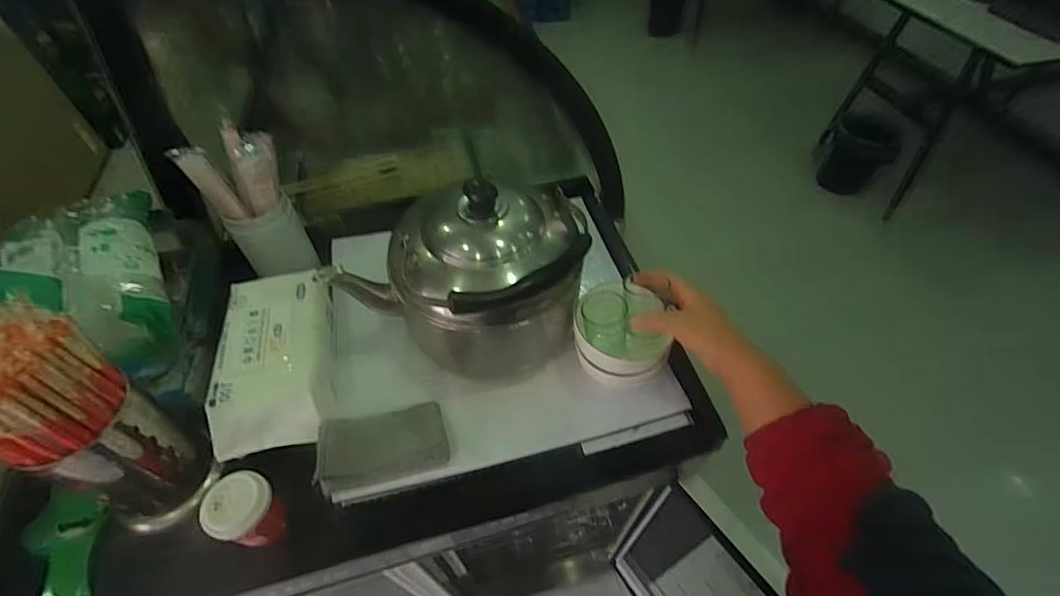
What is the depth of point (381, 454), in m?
0.51
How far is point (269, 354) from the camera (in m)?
0.54
